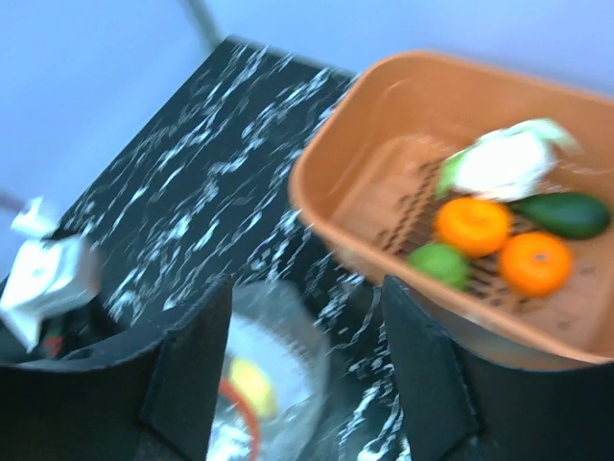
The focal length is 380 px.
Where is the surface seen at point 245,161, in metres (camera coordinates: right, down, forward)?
(-0.116, -0.129, 0.665)

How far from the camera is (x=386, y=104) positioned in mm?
518

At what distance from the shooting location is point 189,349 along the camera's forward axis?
97 millimetres

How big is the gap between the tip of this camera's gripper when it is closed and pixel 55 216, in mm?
205

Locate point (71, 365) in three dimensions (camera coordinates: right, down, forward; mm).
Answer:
(-42, 23, 64)

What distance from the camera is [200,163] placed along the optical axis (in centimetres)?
68.5

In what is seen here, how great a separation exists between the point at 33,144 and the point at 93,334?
0.532 m

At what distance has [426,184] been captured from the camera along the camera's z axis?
1.804ft

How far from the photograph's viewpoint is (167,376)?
0.272ft

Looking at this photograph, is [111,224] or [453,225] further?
[111,224]

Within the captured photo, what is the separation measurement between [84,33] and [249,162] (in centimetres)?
35.8

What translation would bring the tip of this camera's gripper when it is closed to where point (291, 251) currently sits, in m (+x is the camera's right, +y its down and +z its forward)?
(-0.028, 0.006, 0.423)

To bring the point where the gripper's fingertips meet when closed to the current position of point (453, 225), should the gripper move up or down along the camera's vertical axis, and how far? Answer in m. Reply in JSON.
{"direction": "up", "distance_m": 0.031}

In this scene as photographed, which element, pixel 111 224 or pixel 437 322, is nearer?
pixel 437 322

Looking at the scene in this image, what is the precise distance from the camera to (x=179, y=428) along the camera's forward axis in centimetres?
9.1

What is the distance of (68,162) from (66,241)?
56.9cm

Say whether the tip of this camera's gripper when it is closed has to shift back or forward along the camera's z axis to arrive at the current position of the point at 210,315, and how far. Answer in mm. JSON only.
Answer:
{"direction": "back", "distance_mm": 32}

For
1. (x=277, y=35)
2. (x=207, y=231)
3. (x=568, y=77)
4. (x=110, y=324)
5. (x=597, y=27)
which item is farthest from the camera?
(x=277, y=35)

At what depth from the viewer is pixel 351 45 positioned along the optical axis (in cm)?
65.2

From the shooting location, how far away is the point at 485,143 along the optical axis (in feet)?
1.471

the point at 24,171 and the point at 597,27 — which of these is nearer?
the point at 597,27

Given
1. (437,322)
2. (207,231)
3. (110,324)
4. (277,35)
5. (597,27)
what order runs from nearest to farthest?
(437,322)
(110,324)
(597,27)
(207,231)
(277,35)

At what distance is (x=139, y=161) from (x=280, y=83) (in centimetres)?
31.3

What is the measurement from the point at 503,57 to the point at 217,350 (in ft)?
1.828

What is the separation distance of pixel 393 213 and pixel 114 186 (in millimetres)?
518

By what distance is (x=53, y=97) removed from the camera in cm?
64.2

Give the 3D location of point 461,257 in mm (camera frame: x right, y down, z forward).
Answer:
(178, 27, 442)
